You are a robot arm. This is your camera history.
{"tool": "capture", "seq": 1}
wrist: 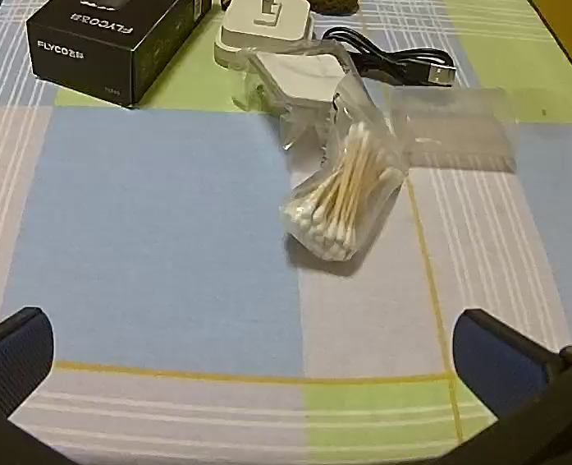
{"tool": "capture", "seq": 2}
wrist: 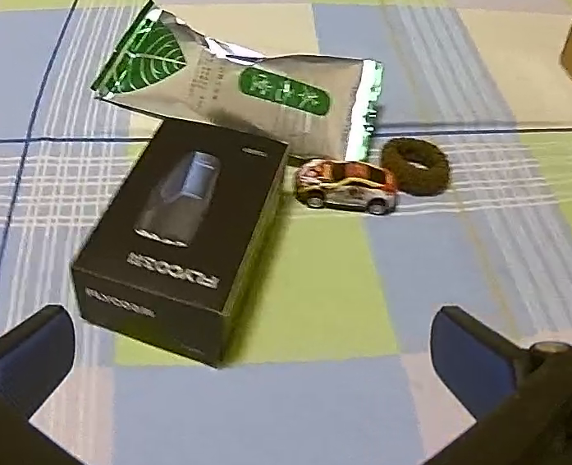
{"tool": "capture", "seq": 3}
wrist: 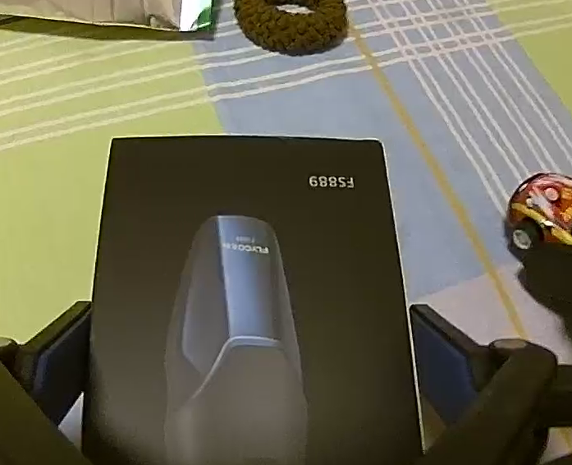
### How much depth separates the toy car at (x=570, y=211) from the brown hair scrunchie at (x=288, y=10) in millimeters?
About 67 mm.

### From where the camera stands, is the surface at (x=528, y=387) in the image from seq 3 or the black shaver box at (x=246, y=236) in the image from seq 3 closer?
The nearer one is the surface at (x=528, y=387) in the image from seq 3.

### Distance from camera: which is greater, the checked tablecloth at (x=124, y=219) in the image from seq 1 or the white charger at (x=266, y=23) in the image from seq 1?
The white charger, I'd say.

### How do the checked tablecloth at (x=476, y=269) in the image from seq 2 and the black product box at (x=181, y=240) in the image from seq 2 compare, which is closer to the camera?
Looks like the black product box.

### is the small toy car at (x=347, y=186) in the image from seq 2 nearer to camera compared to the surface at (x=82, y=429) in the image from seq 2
no

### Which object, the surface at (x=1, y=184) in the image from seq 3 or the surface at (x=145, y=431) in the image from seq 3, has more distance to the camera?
The surface at (x=1, y=184) in the image from seq 3, I'd say.

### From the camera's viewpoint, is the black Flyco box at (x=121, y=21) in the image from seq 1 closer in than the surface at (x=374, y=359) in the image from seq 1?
no

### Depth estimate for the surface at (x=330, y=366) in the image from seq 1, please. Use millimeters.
It's about 283 mm away.

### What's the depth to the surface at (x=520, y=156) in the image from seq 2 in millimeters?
The camera is 424 mm from the surface at (x=520, y=156) in the image from seq 2.

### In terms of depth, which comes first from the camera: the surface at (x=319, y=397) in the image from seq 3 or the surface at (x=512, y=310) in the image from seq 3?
Pretty sure it's the surface at (x=319, y=397) in the image from seq 3.

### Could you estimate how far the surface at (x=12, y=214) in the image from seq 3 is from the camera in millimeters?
Looks like 202 mm.

